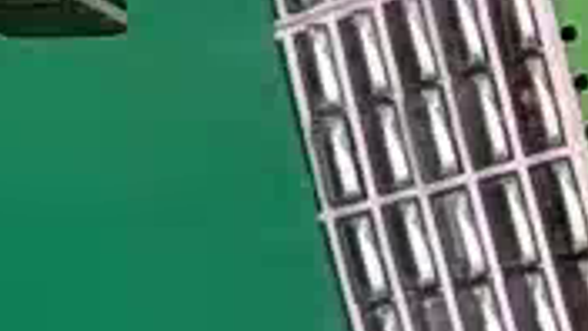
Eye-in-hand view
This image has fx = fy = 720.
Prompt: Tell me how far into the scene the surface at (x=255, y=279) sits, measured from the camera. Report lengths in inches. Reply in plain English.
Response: Close to 20.0 inches.

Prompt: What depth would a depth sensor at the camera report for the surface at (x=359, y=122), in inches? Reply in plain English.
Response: About 23.7 inches from the camera.

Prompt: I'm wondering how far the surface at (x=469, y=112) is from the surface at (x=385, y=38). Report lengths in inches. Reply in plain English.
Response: The distance is about 3.7 inches.

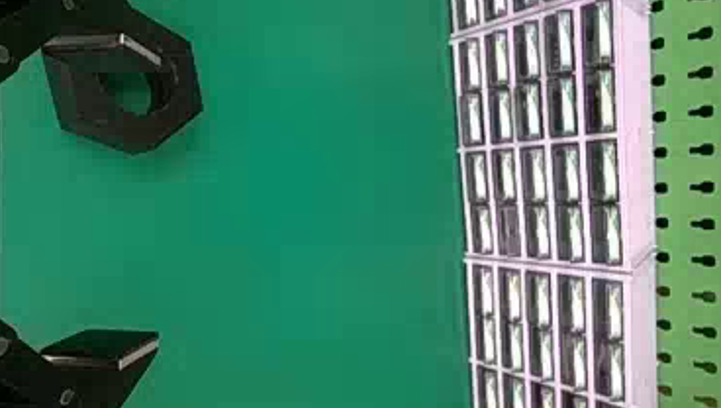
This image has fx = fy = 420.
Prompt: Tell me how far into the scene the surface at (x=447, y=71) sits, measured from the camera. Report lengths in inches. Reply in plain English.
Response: Close to 24.8 inches.

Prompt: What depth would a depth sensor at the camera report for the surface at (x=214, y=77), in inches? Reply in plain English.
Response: About 14.7 inches from the camera.

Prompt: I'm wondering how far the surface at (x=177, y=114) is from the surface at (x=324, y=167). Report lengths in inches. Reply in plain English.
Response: The distance is about 7.6 inches.

